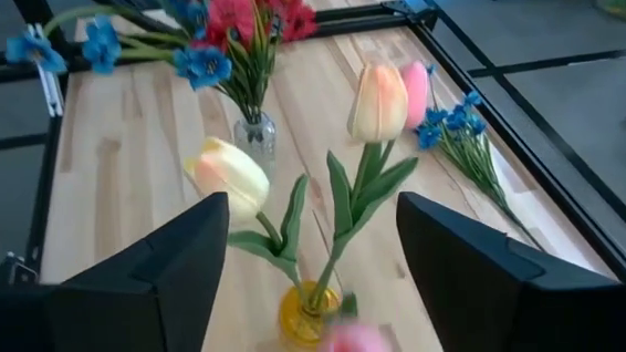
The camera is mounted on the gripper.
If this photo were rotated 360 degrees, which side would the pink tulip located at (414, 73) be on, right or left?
Right.

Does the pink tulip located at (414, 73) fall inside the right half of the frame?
Yes.

